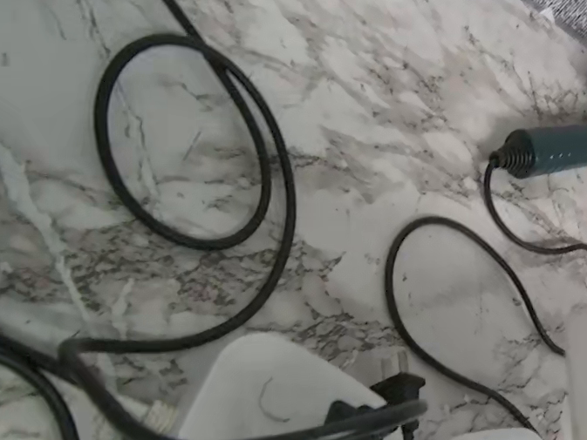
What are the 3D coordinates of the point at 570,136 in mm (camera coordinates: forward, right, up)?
(425, 209, 62)

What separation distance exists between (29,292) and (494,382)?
0.245 meters

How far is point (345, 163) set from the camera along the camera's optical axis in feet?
1.141

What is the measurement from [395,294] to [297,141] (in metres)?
0.092

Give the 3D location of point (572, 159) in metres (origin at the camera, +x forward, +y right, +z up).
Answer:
(0.429, 0.213, 0.046)

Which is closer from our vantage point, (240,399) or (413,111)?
(240,399)

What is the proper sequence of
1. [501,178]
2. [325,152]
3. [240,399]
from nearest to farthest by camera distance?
1. [240,399]
2. [325,152]
3. [501,178]

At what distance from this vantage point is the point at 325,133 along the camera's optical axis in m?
0.349

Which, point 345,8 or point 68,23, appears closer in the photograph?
point 68,23

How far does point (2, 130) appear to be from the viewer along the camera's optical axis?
0.267 m

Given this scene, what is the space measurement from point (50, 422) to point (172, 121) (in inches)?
5.31

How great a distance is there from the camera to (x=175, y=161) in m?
0.297

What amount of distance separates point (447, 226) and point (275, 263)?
0.132 meters

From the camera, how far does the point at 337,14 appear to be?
0.389 meters

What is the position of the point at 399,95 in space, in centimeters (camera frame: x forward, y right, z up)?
(39.4, 7.2, 7.4)

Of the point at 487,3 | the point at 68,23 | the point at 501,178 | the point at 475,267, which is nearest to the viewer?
the point at 68,23

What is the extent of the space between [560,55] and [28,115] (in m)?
0.443

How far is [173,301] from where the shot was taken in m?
0.269

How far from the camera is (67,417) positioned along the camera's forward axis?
0.230 m

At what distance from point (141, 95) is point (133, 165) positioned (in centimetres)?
3.3

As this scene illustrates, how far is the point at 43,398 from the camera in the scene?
0.761 ft

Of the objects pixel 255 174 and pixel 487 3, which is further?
pixel 487 3

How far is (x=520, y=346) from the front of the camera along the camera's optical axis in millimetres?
365
